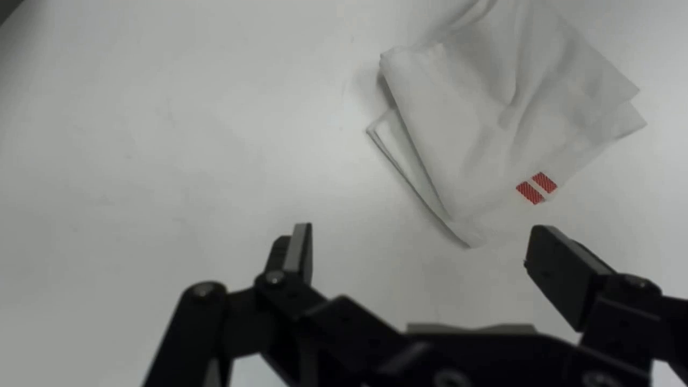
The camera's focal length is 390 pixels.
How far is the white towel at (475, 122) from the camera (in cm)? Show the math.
Real size ≈ 17.5 cm
Opposite edges: (408, 181), (578, 33)
Size in pixels = √((578 - 408)² + (181 - 33)²) = 225 px
Distance = focal length · real size / size in pixels = 390 · 17.5 / 225 = 30.3 cm
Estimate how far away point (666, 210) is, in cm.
32.2
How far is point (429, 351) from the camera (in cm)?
7.9
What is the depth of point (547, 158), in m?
0.318
